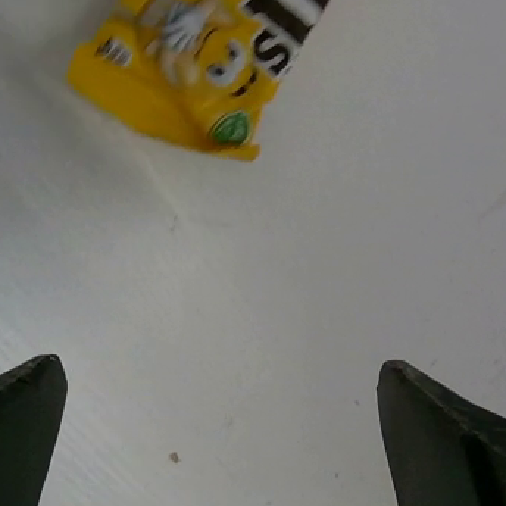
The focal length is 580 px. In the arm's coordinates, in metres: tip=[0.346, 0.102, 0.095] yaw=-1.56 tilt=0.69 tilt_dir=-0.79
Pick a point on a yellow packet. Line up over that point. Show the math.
Yellow packet: at (199, 43)
Where the gripper would land: (117, 277)
Error right in the picture ≈ 0.022 m
Error up in the picture ≈ 0.078 m
Picture right, in the arm's axes = (cos(yaw), sin(yaw)) = (cos(-1.56), sin(-1.56)) = (0.011, -1.000)
Picture up, in the arm's axes = (-sin(yaw), cos(yaw)) = (1.000, 0.011)
Move = error right × picture right + error up × picture up = 0.022 × (0.011, -1.000) + 0.078 × (1.000, 0.011) = (0.078, -0.021) m
Target = tip + move = (0.346, 0.102) + (0.078, -0.021) = (0.424, 0.081) m
Length of the move = √(0.078² + (-0.021)²) = 0.081 m
Lined up before moving (within 0.02 m)? 0.081 ≥ 0.02, so no
